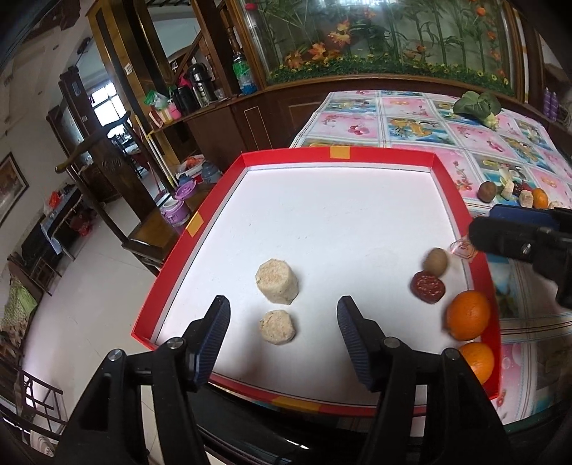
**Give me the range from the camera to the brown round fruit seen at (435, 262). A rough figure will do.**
5 inches

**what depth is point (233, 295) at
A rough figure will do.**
7 inches

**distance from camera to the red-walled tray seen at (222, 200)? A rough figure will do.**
10 inches

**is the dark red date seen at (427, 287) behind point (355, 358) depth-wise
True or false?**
true

